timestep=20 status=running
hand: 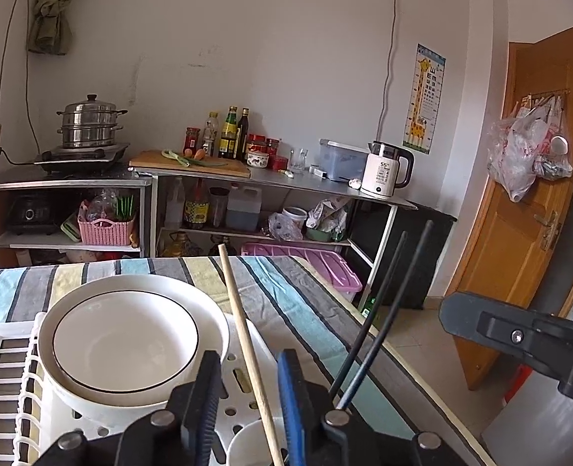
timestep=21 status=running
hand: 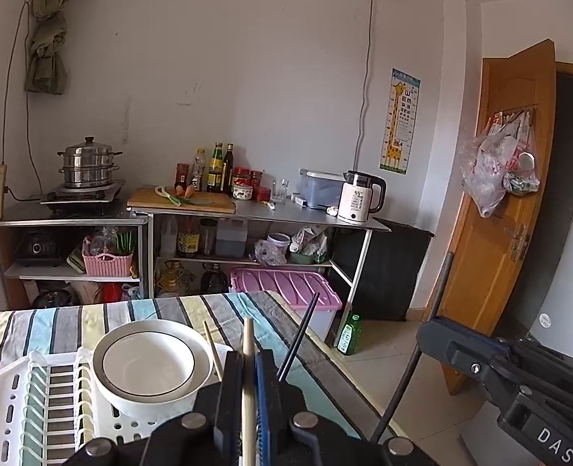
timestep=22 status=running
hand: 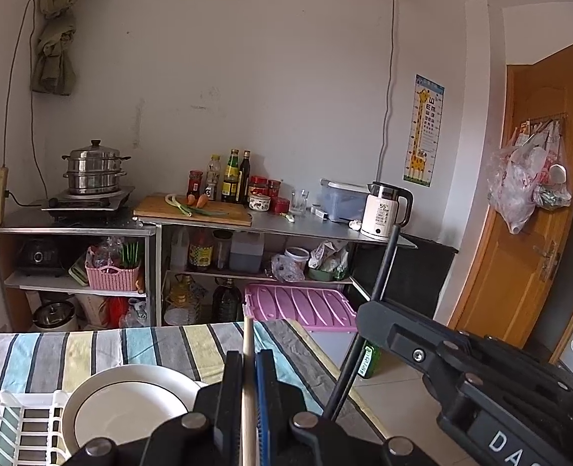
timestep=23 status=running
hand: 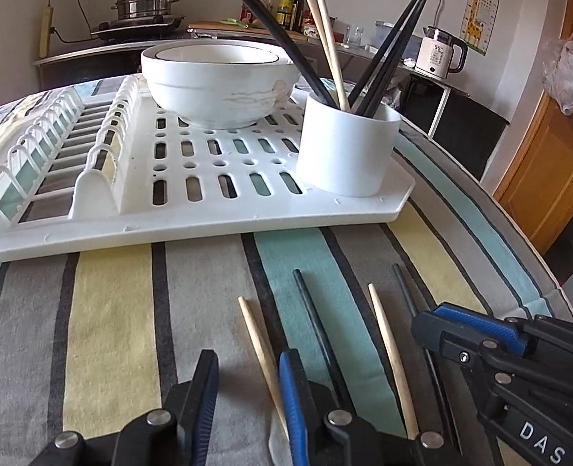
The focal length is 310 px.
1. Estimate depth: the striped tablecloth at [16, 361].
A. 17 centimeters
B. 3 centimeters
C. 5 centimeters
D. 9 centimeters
D.
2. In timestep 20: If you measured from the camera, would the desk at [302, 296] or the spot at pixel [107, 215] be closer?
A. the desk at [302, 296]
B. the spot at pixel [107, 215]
A.
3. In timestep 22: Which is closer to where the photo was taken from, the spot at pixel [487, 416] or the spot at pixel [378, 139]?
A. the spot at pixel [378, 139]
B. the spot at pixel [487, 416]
B.
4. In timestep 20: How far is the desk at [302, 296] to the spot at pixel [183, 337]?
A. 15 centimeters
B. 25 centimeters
B.
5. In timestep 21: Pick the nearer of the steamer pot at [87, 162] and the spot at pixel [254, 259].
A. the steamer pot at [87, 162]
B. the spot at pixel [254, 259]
A.
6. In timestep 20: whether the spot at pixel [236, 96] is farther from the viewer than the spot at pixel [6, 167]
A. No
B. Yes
B.
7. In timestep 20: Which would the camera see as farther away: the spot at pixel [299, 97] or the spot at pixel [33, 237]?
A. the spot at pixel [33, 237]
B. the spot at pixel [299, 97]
B.
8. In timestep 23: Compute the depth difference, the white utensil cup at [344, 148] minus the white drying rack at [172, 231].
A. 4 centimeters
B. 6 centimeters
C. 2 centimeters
A.
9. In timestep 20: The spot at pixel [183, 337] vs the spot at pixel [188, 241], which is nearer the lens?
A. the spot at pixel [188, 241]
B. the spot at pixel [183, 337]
B.
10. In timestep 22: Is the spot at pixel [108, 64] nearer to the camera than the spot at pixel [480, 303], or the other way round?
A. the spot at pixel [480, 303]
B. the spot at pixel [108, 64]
B.
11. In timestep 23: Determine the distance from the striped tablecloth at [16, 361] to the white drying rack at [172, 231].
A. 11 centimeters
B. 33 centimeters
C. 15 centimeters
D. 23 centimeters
A.
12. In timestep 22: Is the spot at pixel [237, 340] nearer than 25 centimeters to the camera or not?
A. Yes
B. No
B.
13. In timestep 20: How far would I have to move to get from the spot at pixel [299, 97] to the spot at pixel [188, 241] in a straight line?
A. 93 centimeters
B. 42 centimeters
A.
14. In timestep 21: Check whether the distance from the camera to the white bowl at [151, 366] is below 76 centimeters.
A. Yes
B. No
A.
